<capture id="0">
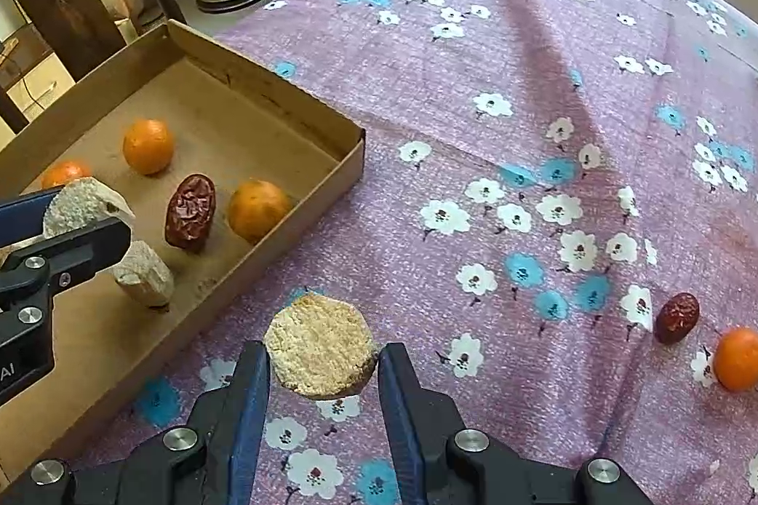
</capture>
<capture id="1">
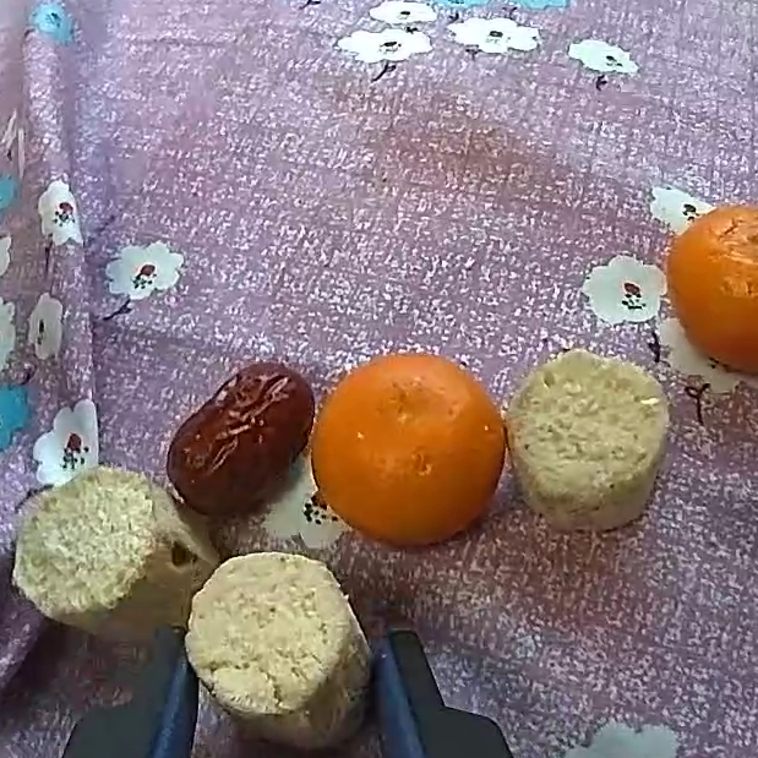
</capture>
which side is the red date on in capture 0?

Left.

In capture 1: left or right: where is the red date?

Left.

